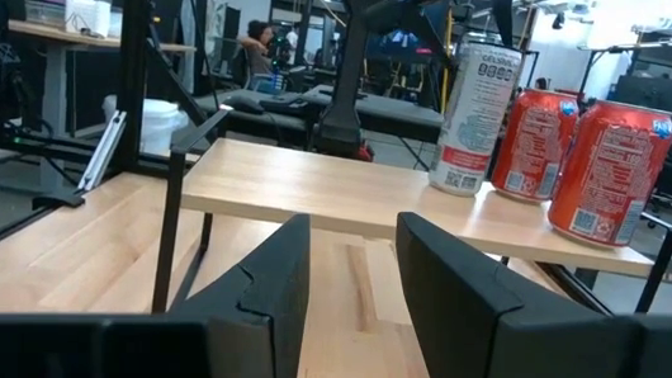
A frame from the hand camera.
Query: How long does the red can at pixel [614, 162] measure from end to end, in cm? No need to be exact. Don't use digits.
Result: Eleven centimetres
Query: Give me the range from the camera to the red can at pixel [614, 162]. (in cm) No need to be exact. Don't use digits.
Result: Thirty-two centimetres
